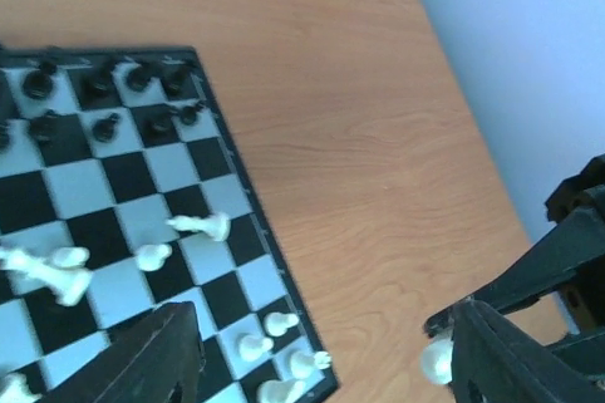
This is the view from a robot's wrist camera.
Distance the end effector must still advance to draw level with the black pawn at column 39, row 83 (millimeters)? 203
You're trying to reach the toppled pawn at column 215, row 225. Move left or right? left
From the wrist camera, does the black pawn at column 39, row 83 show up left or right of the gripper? left
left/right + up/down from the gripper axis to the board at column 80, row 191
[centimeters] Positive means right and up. [-14.4, -6.8]
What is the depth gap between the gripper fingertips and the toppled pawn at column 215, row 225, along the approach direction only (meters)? 0.199
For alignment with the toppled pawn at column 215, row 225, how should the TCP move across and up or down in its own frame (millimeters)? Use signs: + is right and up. [-72, -104]
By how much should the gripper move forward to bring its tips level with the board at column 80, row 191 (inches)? 7.0
